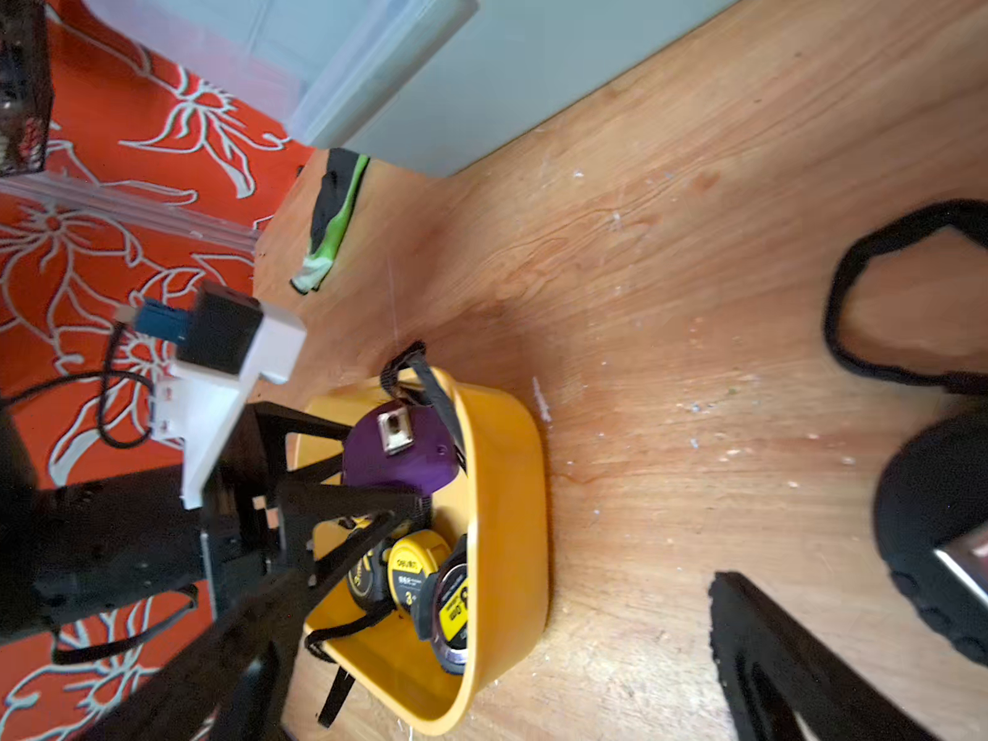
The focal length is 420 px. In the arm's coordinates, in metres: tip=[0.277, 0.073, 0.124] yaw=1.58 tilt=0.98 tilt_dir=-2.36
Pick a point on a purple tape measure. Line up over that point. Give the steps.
Purple tape measure: pixel (401, 456)
Where the gripper would land: (712, 528)
Offset right in the image ≈ -0.152 m
Offset up in the image ≈ 0.024 m
Image right, in the arm's axes = (cos(yaw), sin(yaw)) = (cos(1.58), sin(1.58)) = (-0.009, 1.000)
Image up, in the arm's axes = (-sin(yaw), cos(yaw)) = (-1.000, -0.009)
Move = offset right × image right + offset up × image up = -0.152 × (-0.009, 1.000) + 0.024 × (-1.000, -0.009) = (-0.023, -0.152) m
New position = tip + move = (0.277, 0.073) + (-0.023, -0.152) = (0.254, -0.079) m
Length of the move = √((-0.023)² + (-0.152)²) = 0.154 m
Lined up to begin with (within 0.02 m)? 0.154 ≥ 0.02, so no
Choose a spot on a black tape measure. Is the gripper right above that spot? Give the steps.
Black tape measure: pixel (971, 514)
Where the gripper would land: (712, 528)
Offset right in the image ≈ 0.075 m
Offset up in the image ≈ 0.017 m
Image right, in the arm's axes = (cos(yaw), sin(yaw)) = (cos(1.58), sin(1.58)) = (-0.009, 1.000)
Image up, in the arm's axes = (-sin(yaw), cos(yaw)) = (-1.000, -0.009)
Move = offset right × image right + offset up × image up = 0.075 × (-0.009, 1.000) + 0.017 × (-1.000, -0.009) = (-0.018, 0.075) m
New position = tip + move = (0.277, 0.073) + (-0.018, 0.075) = (0.259, 0.148) m
Length of the move = √((-0.018)² + 0.075²) = 0.077 m
Lined up (within 0.02 m)? 0.077 ≥ 0.02, so no
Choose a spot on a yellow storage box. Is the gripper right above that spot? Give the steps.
Yellow storage box: pixel (509, 514)
Where the gripper would land: (712, 528)
Offset right in the image ≈ -0.078 m
Offset up in the image ≈ 0.001 m
Image right, in the arm's axes = (cos(yaw), sin(yaw)) = (cos(1.58), sin(1.58)) = (-0.009, 1.000)
Image up, in the arm's axes = (-sin(yaw), cos(yaw)) = (-1.000, -0.009)
Move = offset right × image right + offset up × image up = -0.078 × (-0.009, 1.000) + 0.001 × (-1.000, -0.009) = (0.000, -0.078) m
New position = tip + move = (0.277, 0.073) + (0.000, -0.078) = (0.277, -0.005) m
Length of the move = √(0.000² + (-0.078)²) = 0.078 m
Lined up (within 0.02 m)? 0.078 ≥ 0.02, so no
